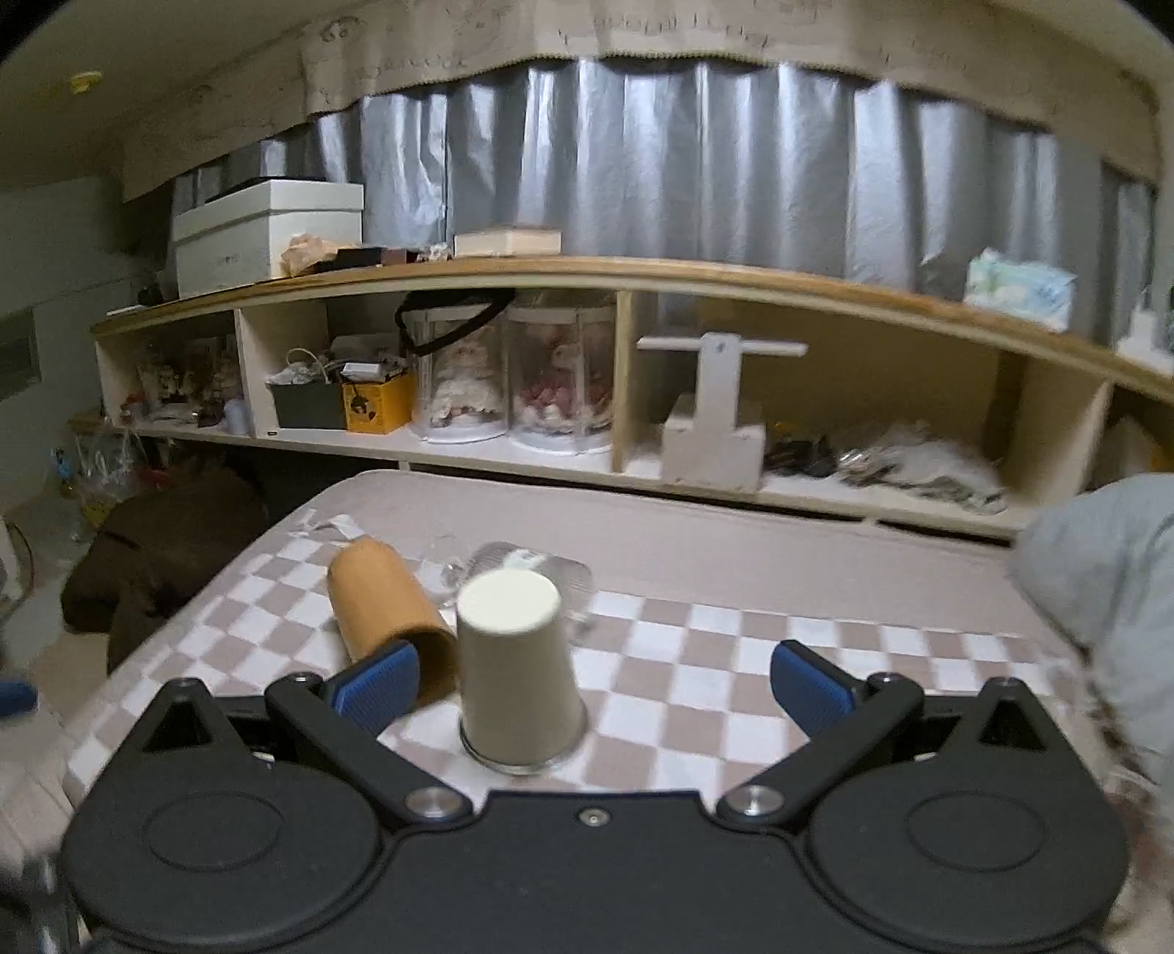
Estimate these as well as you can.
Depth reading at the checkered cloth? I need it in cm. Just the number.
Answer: 35.2
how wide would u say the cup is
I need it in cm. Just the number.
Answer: 6.5
